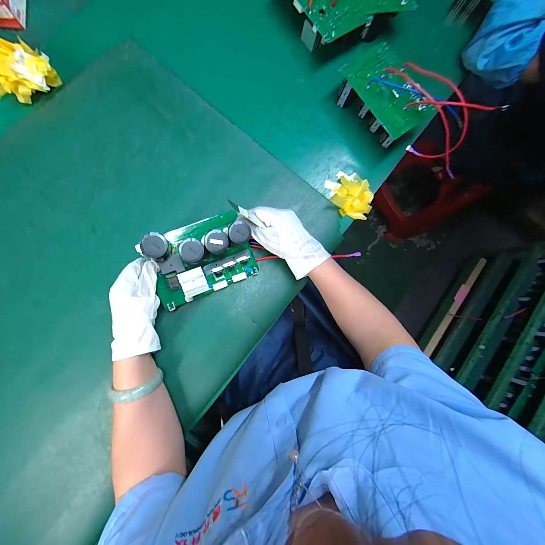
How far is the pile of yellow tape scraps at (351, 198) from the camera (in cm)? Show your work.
Endpoints: (329, 194), (374, 194)
Physical size ~ 8.1 cm
Size in the image = 374 - 329 = 45 px
Focal length ~ 250 px
Distance = focal length * physical size / size in the image = 250 * 8.1 / 45 = 45.0 cm
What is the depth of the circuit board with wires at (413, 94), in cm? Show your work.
Endpoints: (342, 70), (466, 136)
Physical size ~ 25.1 cm
Size in the image = sqrt((466 - 342)**2 + (136 - 70)**2) = 140 px
Distance = focal length * physical size / size in the image = 250 * 25.1 / 140 = 44.8 cm
